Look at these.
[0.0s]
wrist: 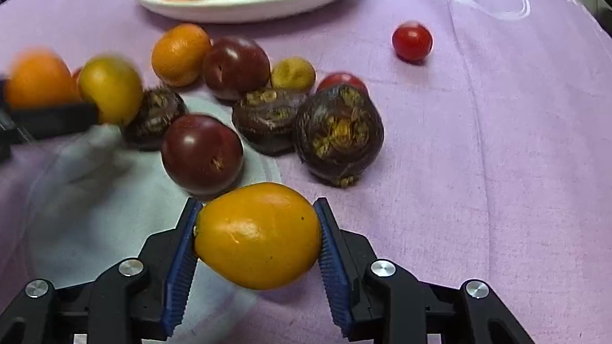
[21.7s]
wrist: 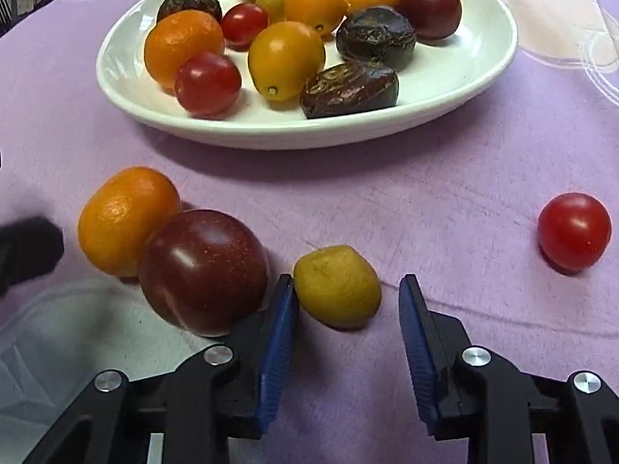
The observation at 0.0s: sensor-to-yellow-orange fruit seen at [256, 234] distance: 0.091 metres
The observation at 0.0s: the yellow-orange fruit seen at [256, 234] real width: 0.040 metres
